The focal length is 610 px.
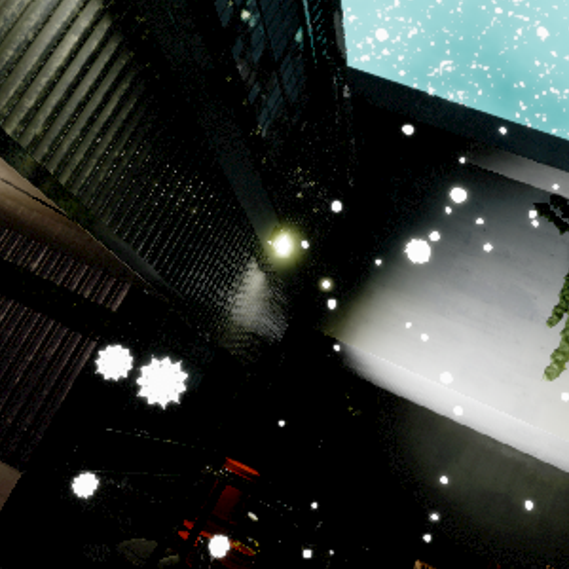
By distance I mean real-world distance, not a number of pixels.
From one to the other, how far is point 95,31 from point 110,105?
0.58m

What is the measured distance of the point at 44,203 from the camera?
3.96 metres

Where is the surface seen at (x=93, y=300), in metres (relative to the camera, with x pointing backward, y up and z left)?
(-6.01, -0.15, 1.80)

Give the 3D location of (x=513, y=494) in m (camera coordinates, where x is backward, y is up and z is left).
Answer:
(-14.93, -5.29, -5.81)

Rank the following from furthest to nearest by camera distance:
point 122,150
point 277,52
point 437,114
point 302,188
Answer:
point 437,114
point 302,188
point 277,52
point 122,150

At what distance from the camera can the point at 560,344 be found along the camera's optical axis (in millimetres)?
11995

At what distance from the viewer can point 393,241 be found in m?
13.3

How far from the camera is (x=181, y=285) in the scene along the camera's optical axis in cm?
695

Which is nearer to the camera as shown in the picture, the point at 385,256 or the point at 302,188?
the point at 302,188

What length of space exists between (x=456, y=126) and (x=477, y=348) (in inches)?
189

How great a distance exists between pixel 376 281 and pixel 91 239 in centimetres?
931

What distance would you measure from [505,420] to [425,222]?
180 inches

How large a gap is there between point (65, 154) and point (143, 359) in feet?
10.7

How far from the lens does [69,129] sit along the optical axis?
4.38 metres

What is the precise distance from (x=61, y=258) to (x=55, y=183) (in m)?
2.65

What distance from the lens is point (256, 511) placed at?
12524 mm

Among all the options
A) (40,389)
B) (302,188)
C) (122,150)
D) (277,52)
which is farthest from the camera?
(302,188)

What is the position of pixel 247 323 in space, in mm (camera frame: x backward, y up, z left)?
(-9602, -606, 539)

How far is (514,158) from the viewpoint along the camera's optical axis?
12.6 metres

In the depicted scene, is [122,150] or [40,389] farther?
[40,389]

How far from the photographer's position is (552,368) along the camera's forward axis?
467 inches

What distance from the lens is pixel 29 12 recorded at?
3.69 metres

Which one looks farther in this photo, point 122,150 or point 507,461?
point 507,461
